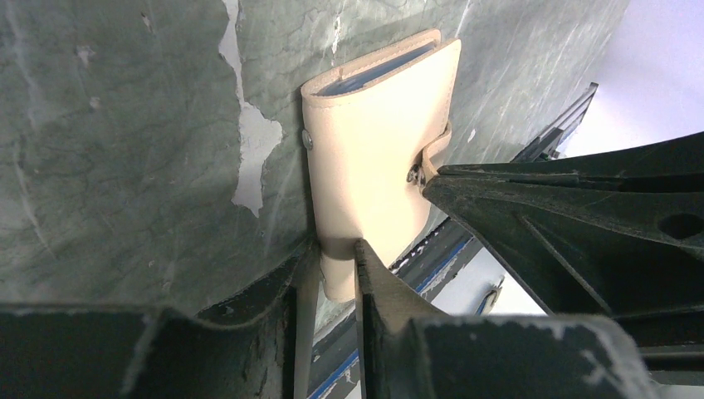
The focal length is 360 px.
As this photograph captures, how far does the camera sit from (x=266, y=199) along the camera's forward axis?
121 millimetres

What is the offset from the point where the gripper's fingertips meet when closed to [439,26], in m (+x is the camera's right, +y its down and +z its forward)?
(0.044, -0.092, 0.002)

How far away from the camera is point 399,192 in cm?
15.7

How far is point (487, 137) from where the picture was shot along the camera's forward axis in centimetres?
27.3

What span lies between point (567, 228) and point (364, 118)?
81mm

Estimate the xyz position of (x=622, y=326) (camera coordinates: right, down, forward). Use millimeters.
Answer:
(96, 44, 125)

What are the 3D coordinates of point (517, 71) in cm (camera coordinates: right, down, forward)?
(11.9, -9.3, 25.5)

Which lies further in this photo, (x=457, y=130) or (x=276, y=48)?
(x=457, y=130)

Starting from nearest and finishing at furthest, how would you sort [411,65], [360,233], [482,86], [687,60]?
1. [411,65]
2. [360,233]
3. [482,86]
4. [687,60]

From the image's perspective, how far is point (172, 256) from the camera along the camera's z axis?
10.3cm

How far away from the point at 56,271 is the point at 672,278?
6.77 inches

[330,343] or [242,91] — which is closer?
[242,91]

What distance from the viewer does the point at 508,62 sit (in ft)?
0.767

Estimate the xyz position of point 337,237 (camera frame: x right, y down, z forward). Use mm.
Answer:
(-5, 14, 141)

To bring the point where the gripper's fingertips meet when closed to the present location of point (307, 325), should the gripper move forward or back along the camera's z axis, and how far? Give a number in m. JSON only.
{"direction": "back", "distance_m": 0.037}

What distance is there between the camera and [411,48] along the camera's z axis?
0.136 meters

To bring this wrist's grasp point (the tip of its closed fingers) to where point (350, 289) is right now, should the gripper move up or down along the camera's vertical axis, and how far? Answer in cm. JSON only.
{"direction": "down", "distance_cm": 2.4}

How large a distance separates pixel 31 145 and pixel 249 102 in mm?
48

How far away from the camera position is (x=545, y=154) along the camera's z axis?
421 mm

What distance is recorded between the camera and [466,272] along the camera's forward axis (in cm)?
46.0

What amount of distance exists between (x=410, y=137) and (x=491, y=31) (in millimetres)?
98

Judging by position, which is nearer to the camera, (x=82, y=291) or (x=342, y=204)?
(x=82, y=291)

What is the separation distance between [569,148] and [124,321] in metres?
0.778

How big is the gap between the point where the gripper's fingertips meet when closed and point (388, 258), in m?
0.041

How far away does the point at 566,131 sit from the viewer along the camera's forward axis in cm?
55.5

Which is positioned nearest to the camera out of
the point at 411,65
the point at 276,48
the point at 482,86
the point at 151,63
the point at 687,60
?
the point at 151,63
